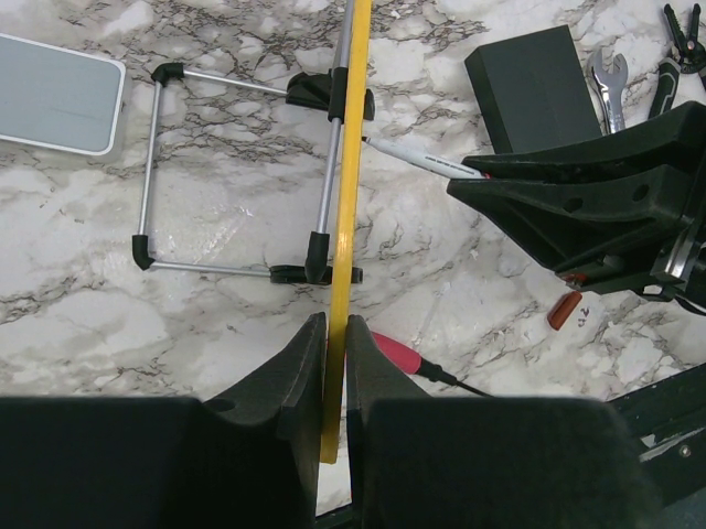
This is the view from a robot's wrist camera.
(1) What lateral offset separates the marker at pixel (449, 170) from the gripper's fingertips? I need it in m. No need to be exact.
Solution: 0.06 m to the right, roughly.
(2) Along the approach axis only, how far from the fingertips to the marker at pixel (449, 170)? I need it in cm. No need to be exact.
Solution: Approximately 13 cm.
